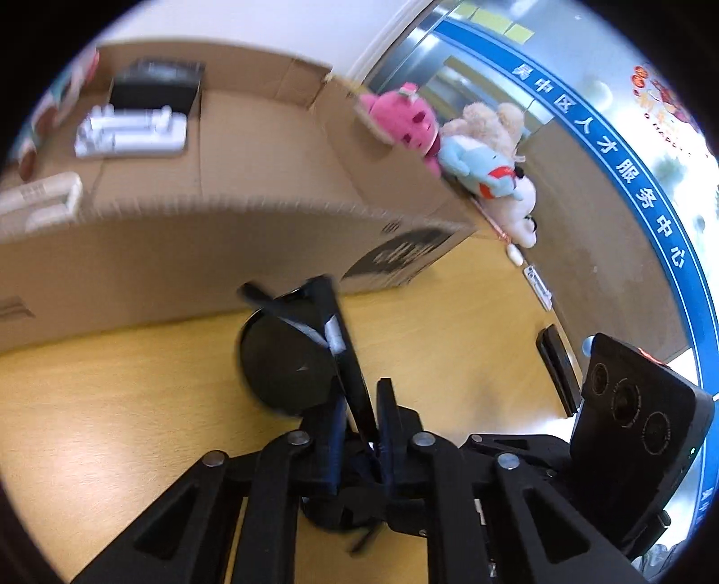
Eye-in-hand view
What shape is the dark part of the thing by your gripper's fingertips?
It looks roundish, like a disc or an oval.
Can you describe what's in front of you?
My dark gripper is over a wooden table, holding a black object. Behind it is an open cardboard box with a few items inside, and some plush toys sit beside it. On the right there is a glass panel with a blue band of white Chinese characters.
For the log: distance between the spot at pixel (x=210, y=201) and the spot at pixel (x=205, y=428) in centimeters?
10.1 cm
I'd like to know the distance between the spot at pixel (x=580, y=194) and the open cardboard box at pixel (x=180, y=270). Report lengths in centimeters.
74.1 cm
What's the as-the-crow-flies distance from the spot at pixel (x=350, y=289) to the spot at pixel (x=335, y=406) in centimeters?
10.7 cm
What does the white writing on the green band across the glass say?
The band is blue, and it reads 吴中区人才服务中心.
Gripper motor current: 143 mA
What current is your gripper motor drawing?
143 mA.
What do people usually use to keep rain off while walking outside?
An umbrella or a raincoat.
